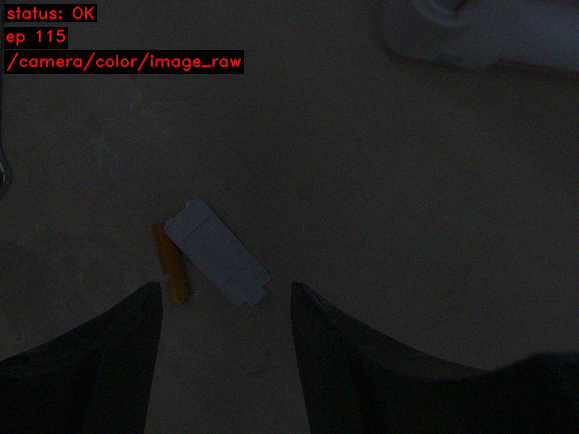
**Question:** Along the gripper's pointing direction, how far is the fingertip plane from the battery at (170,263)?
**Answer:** 3.8 cm

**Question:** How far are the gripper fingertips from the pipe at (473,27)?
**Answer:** 14.2 cm

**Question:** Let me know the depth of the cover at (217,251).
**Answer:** 19.6 cm

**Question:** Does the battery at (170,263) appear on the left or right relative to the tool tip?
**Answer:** Left

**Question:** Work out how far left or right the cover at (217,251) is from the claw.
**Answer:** Left: 0.5 cm

